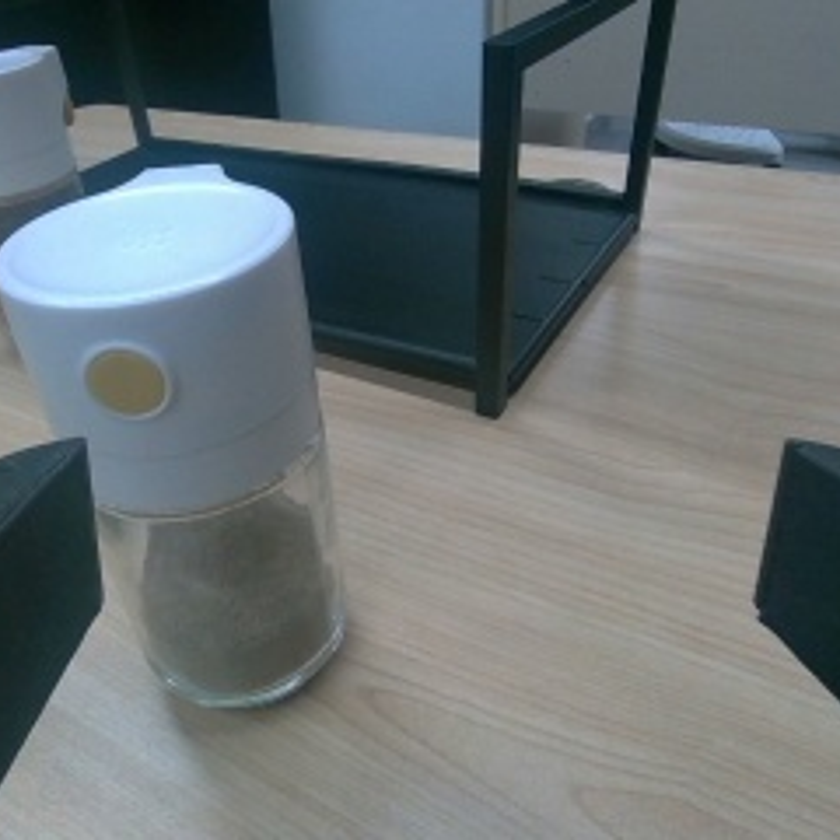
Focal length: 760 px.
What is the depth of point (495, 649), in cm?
21.5
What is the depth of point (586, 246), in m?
0.400
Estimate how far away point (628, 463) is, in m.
0.273
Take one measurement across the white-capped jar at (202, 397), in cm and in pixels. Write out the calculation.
Real size: about 12.4 cm
Opposite edges: (117, 192), (316, 670)
Size in pixels = sqrt((316 - 117)^2 + (670 - 192)^2) = 518 px
